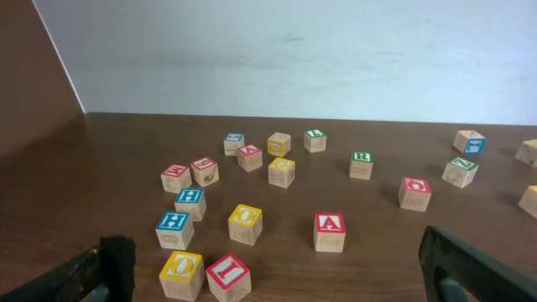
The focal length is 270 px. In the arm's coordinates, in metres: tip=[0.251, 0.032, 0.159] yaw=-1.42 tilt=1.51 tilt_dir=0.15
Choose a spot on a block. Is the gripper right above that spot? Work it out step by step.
Block: at (329, 224)
Where the gripper would land: below the image
Gap right in the image ≈ 0.065 m
Gap up in the image ≈ 0.153 m
Image right, in the arm's axes = (cos(yaw), sin(yaw)) = (cos(-1.42), sin(-1.42)) = (0.150, -0.989)
Image up, in the arm's axes = (-sin(yaw), cos(yaw)) = (0.989, 0.150)
Move = gap right · image right + gap up · image up = 0.065 · (0.150, -0.989) + 0.153 · (0.989, 0.150) = (0.161, -0.041) m
Target = tip + move = (0.251, 0.032) + (0.161, -0.041) = (0.412, -0.009) m
Length of the move = √(0.161² + (-0.041)²) = 0.166 m
Lined up (within 0.02 m)? 0.166 ≥ 0.02, so no
